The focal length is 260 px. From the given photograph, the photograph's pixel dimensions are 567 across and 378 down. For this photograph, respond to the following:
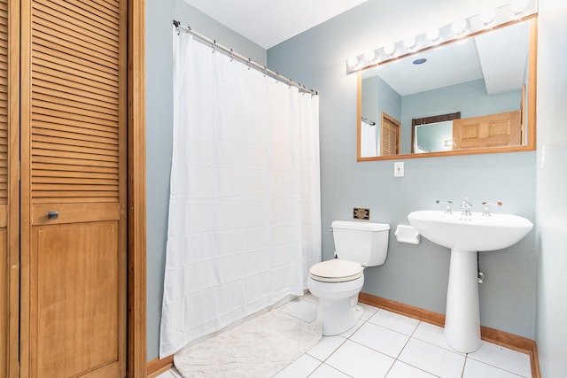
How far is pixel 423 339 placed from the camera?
1.70m

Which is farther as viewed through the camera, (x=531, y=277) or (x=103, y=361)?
(x=531, y=277)

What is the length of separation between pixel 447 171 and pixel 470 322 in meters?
0.95

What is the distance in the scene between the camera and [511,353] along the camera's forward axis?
5.08 feet

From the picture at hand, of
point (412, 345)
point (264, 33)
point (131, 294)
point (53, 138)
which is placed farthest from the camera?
point (264, 33)

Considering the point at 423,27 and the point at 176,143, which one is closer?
the point at 176,143

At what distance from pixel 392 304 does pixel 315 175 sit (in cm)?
123

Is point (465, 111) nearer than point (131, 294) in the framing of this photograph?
No

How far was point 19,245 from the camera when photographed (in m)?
1.05

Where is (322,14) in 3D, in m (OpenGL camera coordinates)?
(0.35, 1.54, -2.33)

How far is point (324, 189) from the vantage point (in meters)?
2.47

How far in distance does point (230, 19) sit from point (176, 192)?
5.93 ft

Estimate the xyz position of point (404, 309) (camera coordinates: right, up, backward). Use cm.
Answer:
(93, -92, -202)

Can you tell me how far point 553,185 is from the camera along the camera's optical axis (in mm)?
1034

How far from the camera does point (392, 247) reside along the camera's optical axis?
82.0 inches

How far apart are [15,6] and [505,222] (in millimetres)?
2377

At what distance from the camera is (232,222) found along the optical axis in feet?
5.88

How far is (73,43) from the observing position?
1.17 m

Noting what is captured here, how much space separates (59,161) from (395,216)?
2.07 metres

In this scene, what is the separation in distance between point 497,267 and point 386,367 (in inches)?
37.2

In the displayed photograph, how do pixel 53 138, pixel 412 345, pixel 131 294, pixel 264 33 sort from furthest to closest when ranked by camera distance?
1. pixel 264 33
2. pixel 412 345
3. pixel 131 294
4. pixel 53 138

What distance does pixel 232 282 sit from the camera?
179cm

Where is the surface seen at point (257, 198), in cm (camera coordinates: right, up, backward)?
(-19, -7, -197)
